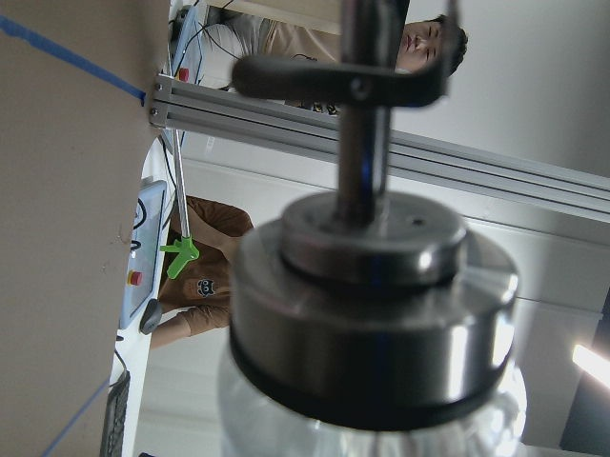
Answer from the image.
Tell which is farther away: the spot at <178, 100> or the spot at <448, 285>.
the spot at <178, 100>
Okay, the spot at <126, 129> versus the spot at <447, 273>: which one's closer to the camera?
the spot at <447, 273>
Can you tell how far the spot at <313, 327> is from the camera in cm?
16.3 centimetres
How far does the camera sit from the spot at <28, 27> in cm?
29.7 centimetres
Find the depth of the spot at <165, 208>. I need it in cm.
116.4 centimetres
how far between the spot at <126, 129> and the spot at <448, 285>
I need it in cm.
45.0 centimetres
